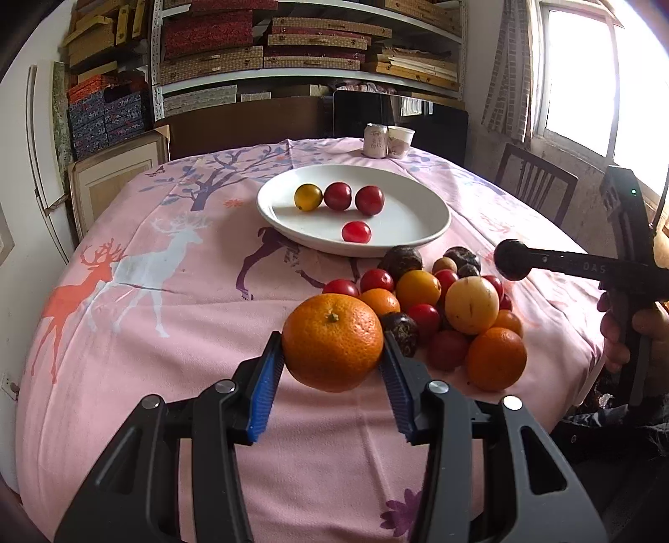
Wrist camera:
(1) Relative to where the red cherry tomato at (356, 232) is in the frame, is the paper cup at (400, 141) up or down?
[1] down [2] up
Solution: 2
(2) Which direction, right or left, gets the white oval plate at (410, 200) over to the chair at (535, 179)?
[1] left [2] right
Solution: 2
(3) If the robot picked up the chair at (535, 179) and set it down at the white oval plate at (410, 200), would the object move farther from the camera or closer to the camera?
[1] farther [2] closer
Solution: 2
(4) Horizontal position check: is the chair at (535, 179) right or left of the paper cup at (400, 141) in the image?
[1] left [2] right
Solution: 2
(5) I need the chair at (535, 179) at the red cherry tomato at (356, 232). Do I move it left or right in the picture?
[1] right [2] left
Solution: 2
